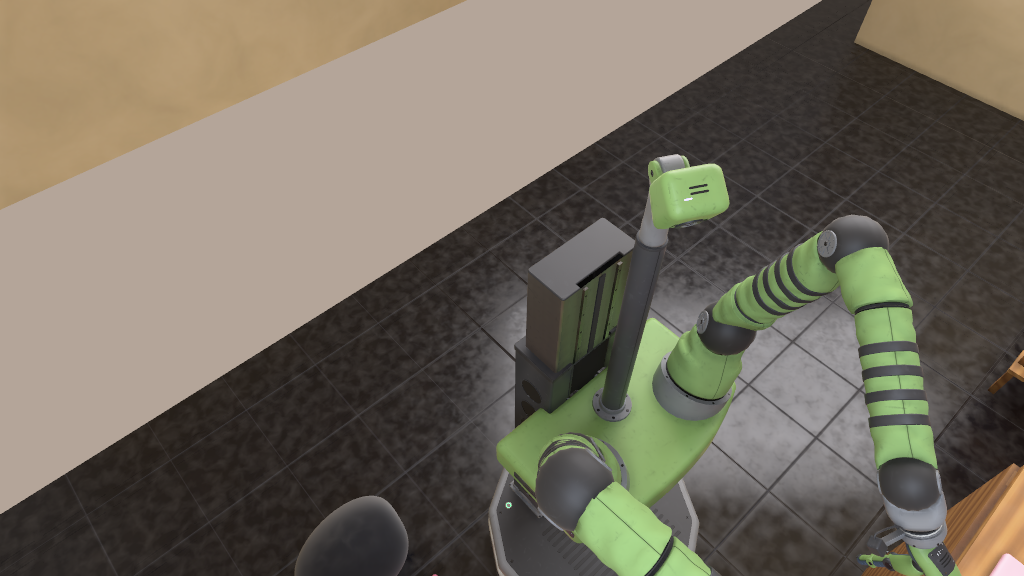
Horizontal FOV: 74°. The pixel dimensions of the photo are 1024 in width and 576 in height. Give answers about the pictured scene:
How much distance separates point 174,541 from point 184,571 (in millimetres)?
114

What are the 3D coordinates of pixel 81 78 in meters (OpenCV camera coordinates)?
(-1.978, -0.963, 3.108)

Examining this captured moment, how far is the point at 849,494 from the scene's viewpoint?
7.716ft

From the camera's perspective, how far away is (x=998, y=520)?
1.443 metres

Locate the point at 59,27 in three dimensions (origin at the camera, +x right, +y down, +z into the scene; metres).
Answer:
(-1.958, -1.127, 2.928)

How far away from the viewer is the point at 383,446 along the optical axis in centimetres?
246.1

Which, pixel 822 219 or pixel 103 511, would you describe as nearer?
pixel 103 511

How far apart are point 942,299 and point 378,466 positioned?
2.430m

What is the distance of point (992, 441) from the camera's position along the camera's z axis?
2476mm

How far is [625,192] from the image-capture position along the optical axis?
3.286 m

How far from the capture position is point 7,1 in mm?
2749

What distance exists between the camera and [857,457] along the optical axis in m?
2.437

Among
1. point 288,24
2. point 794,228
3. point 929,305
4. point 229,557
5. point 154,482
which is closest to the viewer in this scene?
point 229,557

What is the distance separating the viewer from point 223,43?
11.369 ft

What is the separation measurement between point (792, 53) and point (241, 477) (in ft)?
12.199

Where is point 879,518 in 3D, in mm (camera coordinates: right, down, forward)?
(1249, 784, 2300)

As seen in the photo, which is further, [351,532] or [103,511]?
[103,511]

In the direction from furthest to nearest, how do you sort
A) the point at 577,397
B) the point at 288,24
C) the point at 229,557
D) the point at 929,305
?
the point at 288,24 → the point at 929,305 → the point at 229,557 → the point at 577,397

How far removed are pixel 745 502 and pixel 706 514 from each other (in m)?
0.148

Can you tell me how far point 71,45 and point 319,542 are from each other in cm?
248.6

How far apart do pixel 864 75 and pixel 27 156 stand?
4387 millimetres

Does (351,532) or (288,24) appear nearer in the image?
(351,532)

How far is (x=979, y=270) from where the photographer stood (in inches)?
117.42
